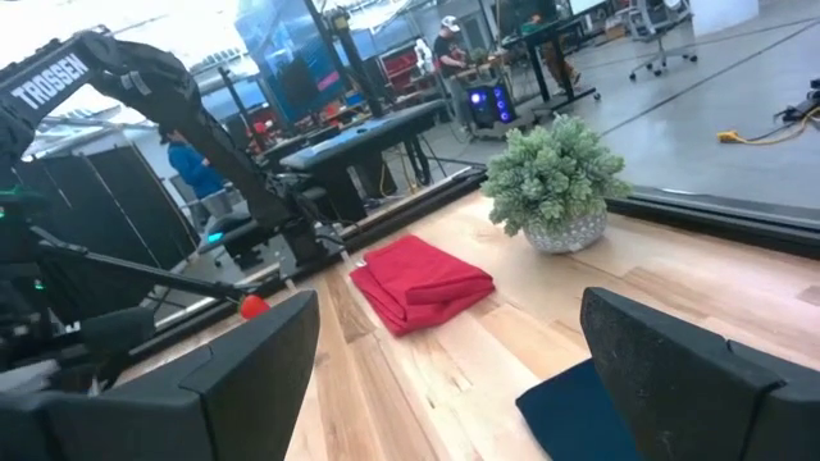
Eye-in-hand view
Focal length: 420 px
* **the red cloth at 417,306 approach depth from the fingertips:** 12.0 in.
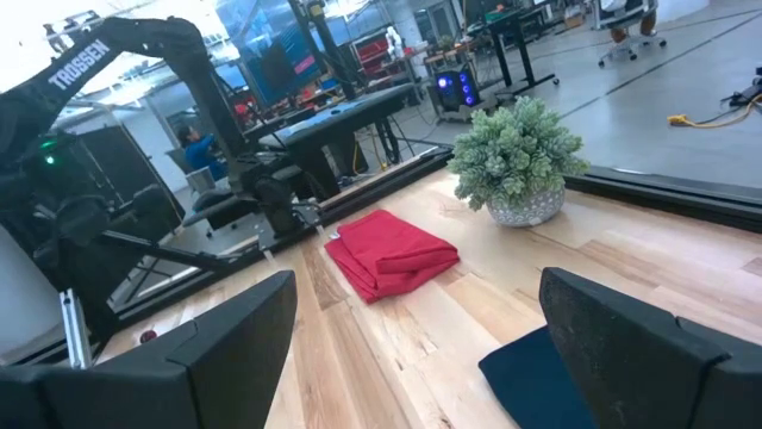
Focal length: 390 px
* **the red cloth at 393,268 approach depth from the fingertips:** 12.4 in.
